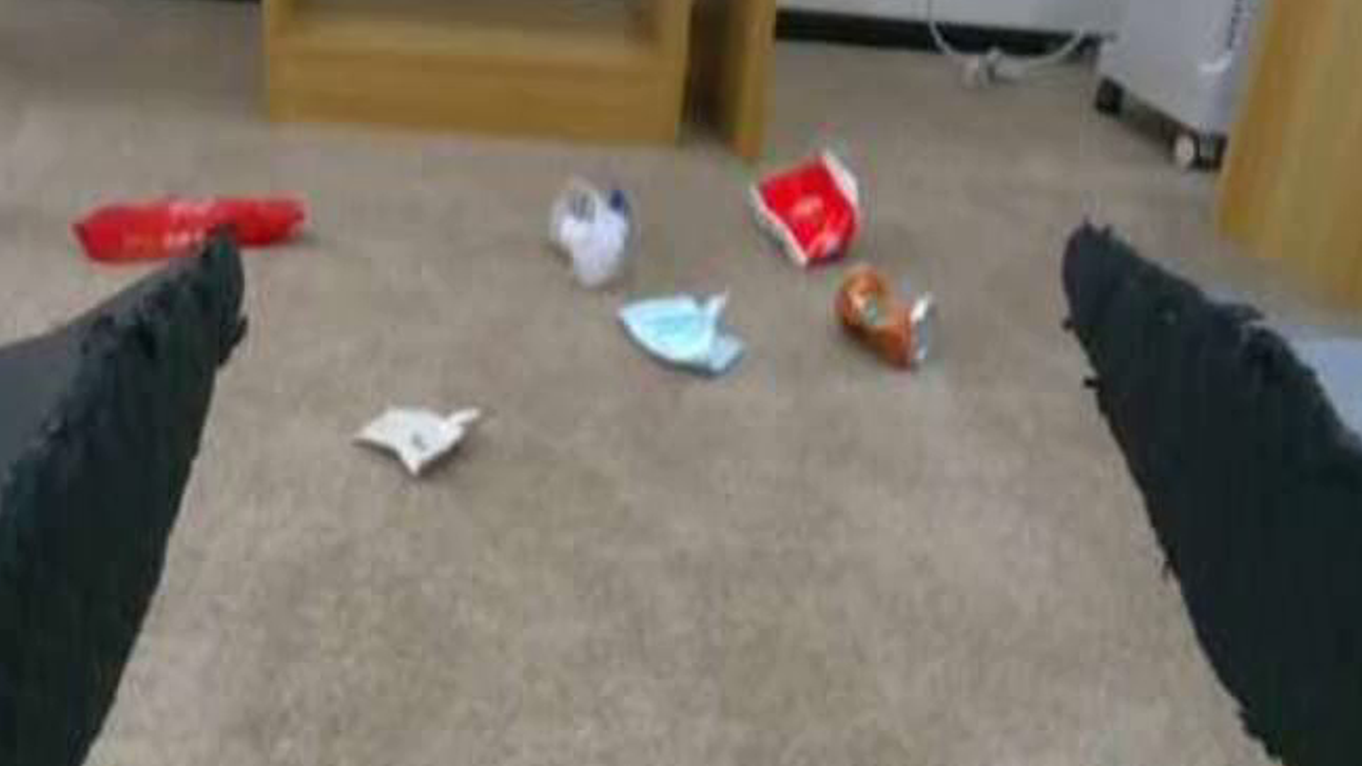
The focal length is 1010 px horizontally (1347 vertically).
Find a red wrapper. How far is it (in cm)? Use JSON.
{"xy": [154, 228], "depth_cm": 101.6}
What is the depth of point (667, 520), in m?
0.77
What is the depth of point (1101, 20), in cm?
209.9
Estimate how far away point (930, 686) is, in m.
0.66
